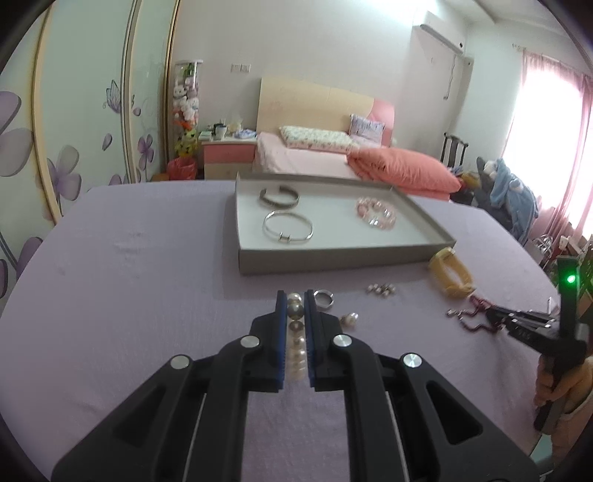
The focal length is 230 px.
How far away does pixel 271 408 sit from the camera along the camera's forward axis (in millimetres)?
134

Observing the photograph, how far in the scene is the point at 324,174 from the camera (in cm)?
138.5

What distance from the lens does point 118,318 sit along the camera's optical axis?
0.525 ft

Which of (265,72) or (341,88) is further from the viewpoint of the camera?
(341,88)

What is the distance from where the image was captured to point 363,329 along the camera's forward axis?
0.668 feet

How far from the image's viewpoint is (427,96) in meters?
2.10

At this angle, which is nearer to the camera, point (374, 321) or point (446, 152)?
point (374, 321)

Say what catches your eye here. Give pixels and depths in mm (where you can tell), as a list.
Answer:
- pearl earring (350, 319): 203 mm
- silver bangle (287, 228)
- grey tray (334, 256): 247 mm
- white pearl bracelet (295, 310)
- cuff (279, 197): 384 mm
- silver ring (323, 299)

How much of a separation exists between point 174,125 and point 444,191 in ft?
7.50

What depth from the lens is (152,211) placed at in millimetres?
306

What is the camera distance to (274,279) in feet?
0.79

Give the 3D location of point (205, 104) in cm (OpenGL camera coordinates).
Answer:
(-85.0, 129.0, -173.2)

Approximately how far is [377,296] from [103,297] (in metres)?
0.30

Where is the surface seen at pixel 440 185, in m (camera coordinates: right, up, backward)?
(0.962, 0.378, -1.264)

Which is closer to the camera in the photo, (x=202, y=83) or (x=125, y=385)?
(x=125, y=385)

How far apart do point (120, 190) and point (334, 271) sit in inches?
16.71

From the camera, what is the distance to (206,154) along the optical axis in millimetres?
1723

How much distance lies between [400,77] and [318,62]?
102.2cm
